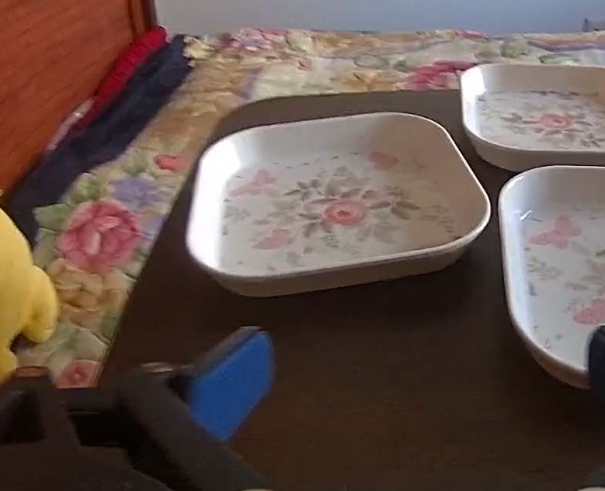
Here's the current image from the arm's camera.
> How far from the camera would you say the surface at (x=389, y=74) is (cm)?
about 114.4cm
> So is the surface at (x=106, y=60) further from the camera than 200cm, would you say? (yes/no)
no
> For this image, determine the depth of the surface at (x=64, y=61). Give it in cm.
about 91.8cm
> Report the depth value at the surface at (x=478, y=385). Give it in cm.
about 21.1cm
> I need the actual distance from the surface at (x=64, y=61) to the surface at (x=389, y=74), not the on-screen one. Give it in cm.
about 64.2cm
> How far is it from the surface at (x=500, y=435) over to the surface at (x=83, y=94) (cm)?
about 99.0cm
